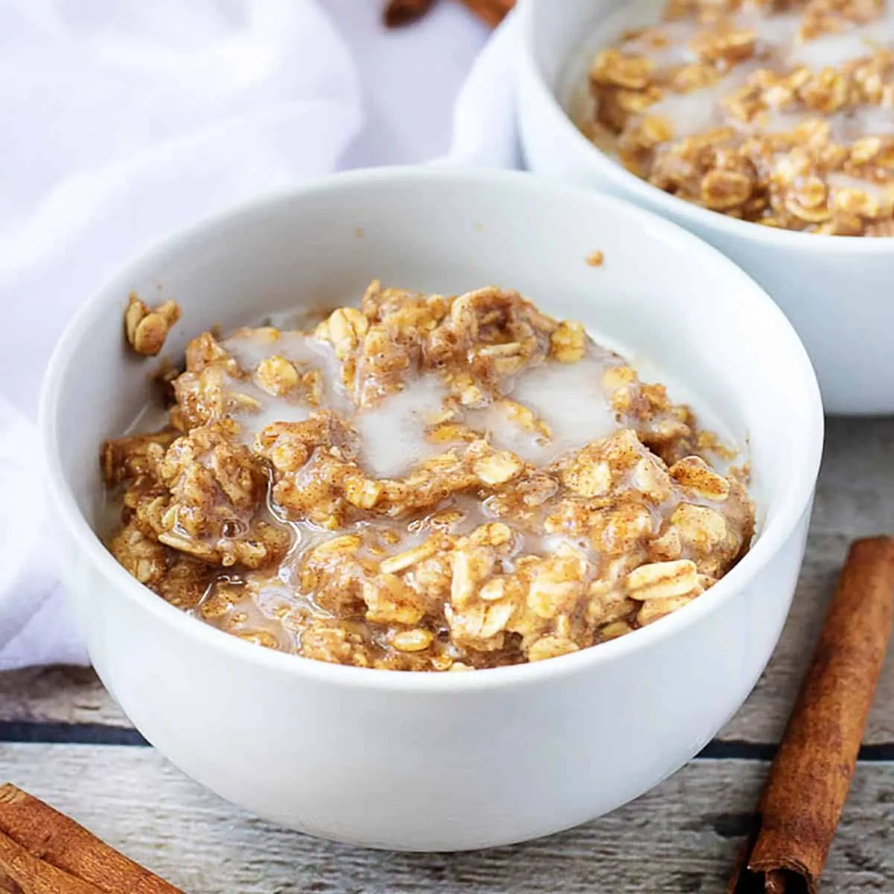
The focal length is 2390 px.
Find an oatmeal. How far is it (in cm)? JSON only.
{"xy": [423, 488], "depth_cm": 39.7}
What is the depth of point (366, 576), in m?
0.384
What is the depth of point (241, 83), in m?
0.530
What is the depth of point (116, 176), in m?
0.506
